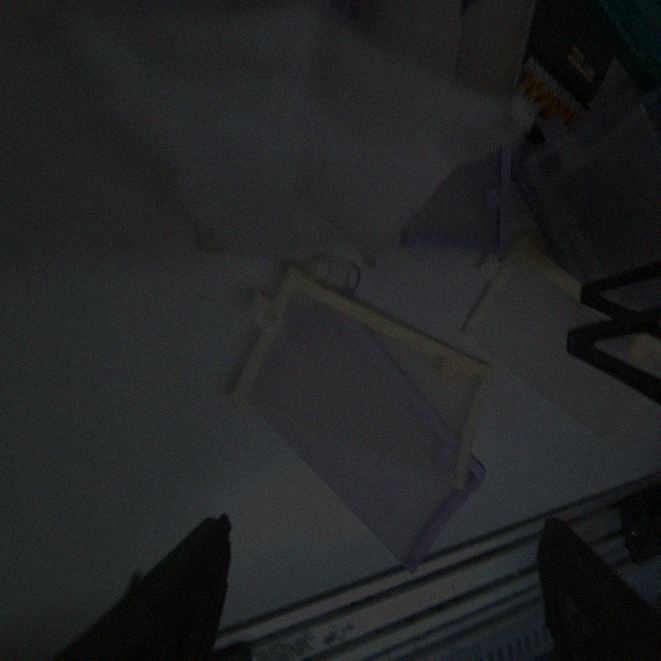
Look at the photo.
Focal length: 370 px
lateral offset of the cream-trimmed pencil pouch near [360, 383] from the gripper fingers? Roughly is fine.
It comes to 2 centimeters to the left.
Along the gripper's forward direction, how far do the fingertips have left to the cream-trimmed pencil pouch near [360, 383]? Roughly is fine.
Approximately 23 centimeters.
